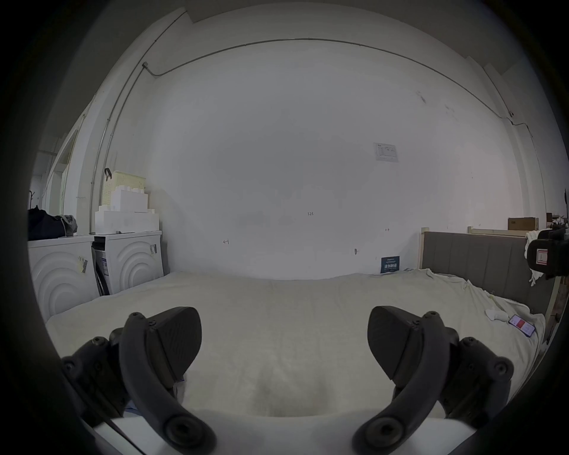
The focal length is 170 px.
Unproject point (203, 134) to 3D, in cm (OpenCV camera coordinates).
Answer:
(-73.5, -84.2, 124.8)

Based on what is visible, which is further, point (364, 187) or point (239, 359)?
point (364, 187)

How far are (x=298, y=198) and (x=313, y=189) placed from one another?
0.424 feet

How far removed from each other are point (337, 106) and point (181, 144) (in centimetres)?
146.1

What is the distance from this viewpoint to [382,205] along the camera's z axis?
3.769 feet

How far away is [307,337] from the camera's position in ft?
1.568

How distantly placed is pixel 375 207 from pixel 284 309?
979 millimetres

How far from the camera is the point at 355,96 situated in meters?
1.131

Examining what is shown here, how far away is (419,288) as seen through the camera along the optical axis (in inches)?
27.04

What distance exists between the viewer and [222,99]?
4.032 ft

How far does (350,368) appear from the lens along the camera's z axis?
0.317 m

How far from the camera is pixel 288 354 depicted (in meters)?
0.400

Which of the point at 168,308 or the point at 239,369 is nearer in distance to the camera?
the point at 239,369

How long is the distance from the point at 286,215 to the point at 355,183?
57.9cm

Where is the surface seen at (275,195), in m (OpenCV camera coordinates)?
(-0.072, -0.238, 1.208)

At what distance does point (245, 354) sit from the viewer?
0.392 m

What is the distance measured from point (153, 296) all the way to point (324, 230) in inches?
46.04

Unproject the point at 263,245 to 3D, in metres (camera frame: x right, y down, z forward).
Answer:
(-0.157, 0.130, 1.219)

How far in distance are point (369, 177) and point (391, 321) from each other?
4.307ft

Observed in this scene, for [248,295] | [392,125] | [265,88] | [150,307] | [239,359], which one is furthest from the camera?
[265,88]

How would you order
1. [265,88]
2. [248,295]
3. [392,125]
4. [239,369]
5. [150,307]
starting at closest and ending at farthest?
1. [239,369]
2. [150,307]
3. [248,295]
4. [392,125]
5. [265,88]

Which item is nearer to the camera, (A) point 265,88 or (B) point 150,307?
(B) point 150,307

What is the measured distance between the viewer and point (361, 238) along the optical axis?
45.89 inches
